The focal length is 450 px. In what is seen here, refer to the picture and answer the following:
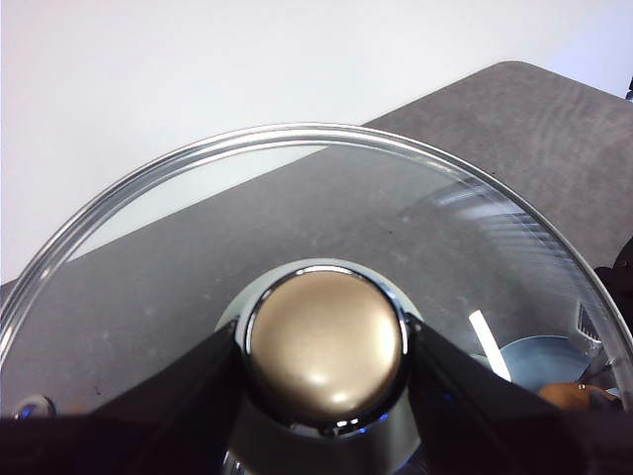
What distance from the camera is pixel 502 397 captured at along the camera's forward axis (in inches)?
3.32

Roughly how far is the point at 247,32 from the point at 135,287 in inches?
16.92

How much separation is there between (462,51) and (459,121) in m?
0.185

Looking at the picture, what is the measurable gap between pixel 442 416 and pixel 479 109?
974mm

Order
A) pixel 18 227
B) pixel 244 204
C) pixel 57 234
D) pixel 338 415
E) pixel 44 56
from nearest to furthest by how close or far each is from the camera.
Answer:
pixel 338 415, pixel 57 234, pixel 44 56, pixel 18 227, pixel 244 204

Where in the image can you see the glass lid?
(199, 257)

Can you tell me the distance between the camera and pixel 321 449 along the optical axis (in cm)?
10.7

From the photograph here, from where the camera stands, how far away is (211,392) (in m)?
0.096

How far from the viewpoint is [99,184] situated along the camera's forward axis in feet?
2.321

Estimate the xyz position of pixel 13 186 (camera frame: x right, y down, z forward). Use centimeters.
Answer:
(-44.0, -7.3, 63.9)

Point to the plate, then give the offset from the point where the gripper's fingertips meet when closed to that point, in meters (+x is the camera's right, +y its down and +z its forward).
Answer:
(539,357), offset (0.252, 0.113, 0.395)

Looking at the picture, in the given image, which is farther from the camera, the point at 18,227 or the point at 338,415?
the point at 18,227

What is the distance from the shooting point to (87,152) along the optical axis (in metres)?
0.671

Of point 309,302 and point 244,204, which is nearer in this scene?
point 309,302

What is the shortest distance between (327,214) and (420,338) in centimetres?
65.5

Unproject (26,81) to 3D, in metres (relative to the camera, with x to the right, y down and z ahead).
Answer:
(-0.382, -0.201, 0.577)

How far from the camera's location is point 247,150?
19.3 cm

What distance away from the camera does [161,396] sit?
0.085 metres

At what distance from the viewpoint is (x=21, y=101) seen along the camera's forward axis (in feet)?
1.925
